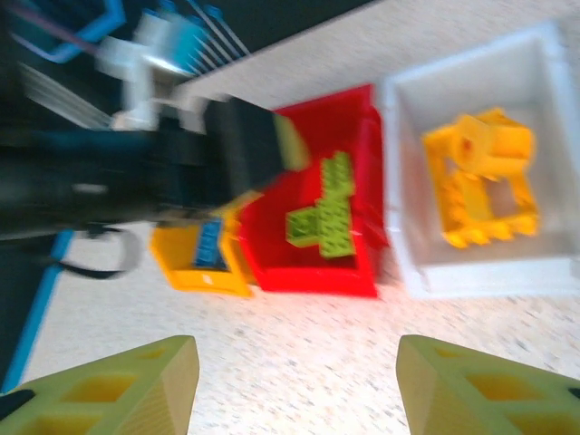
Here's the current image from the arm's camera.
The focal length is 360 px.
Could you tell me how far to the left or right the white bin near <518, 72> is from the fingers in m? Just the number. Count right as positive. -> 0.173
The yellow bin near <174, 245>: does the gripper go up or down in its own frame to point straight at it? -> down
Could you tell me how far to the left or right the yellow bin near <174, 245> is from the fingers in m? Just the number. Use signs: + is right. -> -0.139
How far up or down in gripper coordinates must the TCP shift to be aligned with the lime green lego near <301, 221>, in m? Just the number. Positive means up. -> -0.087
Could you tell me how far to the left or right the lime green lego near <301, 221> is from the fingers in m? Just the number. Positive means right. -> 0.007
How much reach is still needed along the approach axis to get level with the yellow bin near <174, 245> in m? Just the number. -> 0.288
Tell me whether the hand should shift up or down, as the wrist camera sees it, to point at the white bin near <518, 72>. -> up
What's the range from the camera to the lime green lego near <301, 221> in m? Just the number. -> 0.360
